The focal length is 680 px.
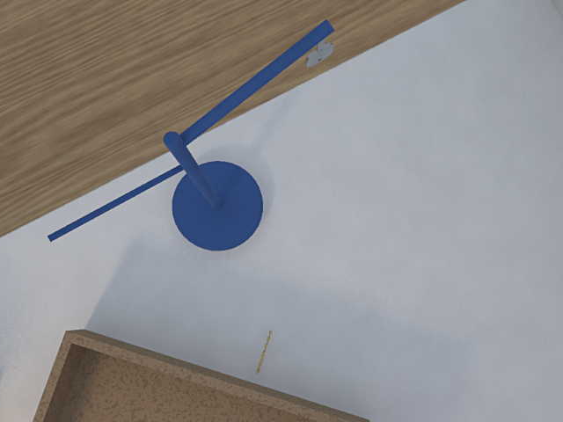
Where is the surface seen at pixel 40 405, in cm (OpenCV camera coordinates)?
(-29.1, 23.6, 83.6)

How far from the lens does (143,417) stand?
2.961ft

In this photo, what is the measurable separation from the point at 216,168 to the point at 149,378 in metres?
0.295

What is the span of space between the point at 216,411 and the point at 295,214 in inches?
11.19

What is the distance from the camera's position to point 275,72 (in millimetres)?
562

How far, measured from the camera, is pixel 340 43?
64.21 inches

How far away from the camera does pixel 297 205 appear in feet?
3.096

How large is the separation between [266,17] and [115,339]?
3.242ft

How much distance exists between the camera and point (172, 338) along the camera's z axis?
36.20 inches

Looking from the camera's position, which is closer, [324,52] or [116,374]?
[324,52]

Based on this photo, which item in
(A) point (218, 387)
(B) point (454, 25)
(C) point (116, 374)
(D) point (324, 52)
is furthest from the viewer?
(B) point (454, 25)

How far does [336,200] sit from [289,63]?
40.5 centimetres

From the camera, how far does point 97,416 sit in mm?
903

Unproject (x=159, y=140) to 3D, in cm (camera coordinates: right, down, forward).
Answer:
(-28.4, -16.6, 160.1)

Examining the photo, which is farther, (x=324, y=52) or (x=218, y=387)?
(x=218, y=387)

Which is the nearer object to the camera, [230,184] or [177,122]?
[230,184]

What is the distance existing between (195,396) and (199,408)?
0.017 m

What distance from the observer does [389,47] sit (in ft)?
3.199

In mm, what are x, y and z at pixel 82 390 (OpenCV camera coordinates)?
(-262, 237, 908)

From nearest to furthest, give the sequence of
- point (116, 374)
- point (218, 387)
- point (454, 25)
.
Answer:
point (218, 387)
point (116, 374)
point (454, 25)

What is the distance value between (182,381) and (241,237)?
0.206 meters

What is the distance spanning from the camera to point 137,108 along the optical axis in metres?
1.613

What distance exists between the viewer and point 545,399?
2.956ft
